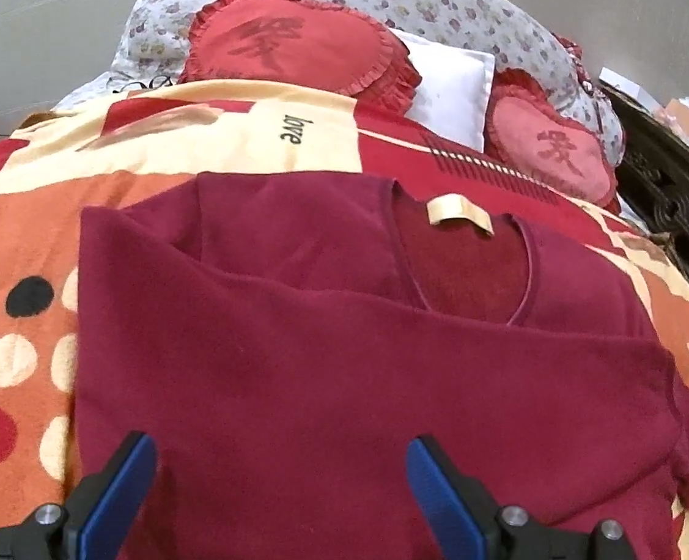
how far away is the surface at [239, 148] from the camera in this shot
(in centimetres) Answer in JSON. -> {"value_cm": 24.7}
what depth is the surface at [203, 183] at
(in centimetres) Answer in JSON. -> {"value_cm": 18.8}
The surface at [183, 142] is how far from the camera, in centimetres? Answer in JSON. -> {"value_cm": 24.2}
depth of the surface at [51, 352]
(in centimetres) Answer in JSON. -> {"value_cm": 13.7}
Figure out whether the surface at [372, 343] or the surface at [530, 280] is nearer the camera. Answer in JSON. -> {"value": "surface at [372, 343]"}
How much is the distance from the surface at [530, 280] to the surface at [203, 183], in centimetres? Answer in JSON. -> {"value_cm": 20.3}
